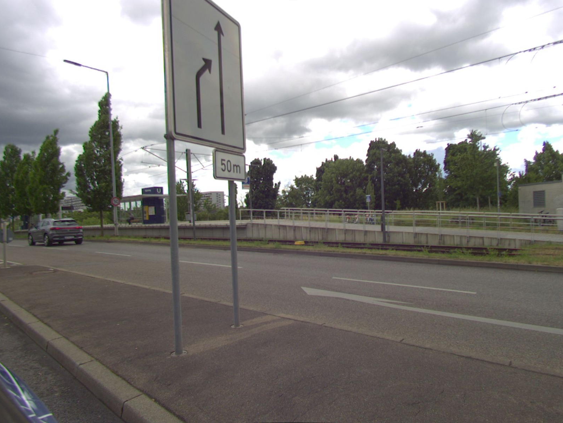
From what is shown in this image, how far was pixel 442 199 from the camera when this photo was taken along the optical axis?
3484cm

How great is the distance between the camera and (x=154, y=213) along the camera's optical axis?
34.8 m

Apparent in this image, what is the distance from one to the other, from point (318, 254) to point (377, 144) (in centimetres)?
3645

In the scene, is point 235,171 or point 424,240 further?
point 424,240

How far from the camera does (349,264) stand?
33.6ft

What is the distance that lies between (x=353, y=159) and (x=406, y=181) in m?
7.87

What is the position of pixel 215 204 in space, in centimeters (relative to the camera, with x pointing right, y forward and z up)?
(-965, 5167, 95)

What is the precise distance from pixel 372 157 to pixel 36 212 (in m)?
35.5

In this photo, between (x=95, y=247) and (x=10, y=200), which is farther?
(x=10, y=200)

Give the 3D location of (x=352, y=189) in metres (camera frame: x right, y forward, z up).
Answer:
(8.98, 43.70, 2.65)

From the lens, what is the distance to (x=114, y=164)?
26.7 metres

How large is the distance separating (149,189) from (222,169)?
33.7 m

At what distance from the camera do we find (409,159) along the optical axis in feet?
146

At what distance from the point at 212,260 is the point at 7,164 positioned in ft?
130

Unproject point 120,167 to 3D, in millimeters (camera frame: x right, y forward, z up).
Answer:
(-12361, 27465, 3248)

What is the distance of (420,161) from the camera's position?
4730cm

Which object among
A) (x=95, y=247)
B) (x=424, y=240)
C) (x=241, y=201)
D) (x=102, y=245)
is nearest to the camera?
(x=424, y=240)

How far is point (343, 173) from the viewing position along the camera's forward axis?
4365 centimetres

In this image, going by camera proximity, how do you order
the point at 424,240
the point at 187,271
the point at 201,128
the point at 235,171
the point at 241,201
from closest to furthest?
the point at 201,128 → the point at 235,171 → the point at 187,271 → the point at 424,240 → the point at 241,201

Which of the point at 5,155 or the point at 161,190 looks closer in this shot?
the point at 161,190

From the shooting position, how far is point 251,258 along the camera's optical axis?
1226cm

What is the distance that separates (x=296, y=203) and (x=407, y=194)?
46.1 feet

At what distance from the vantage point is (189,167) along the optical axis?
31437 mm
